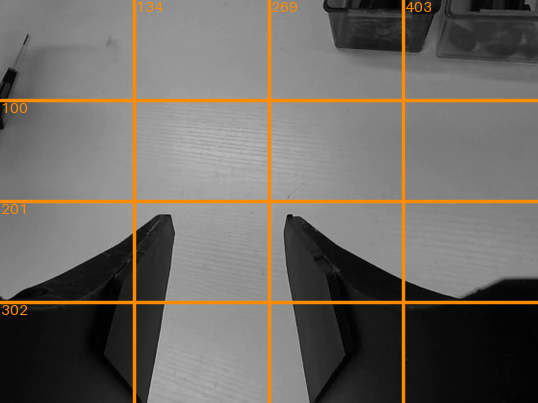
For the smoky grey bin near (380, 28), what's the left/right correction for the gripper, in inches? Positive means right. +4.7
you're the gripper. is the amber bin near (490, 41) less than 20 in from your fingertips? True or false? true
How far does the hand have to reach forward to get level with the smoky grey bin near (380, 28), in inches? 7.7
